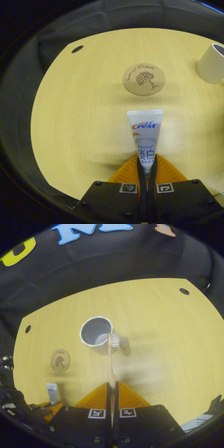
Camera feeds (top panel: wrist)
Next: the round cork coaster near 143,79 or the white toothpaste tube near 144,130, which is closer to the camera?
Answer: The white toothpaste tube.
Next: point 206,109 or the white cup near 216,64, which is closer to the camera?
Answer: The white cup near 216,64.
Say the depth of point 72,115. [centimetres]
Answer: 24.8 cm.
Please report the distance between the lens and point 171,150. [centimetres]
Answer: 15.7 cm.
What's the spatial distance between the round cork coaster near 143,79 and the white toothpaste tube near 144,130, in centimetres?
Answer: 16.7 cm.
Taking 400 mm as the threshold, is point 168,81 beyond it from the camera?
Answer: Nope.
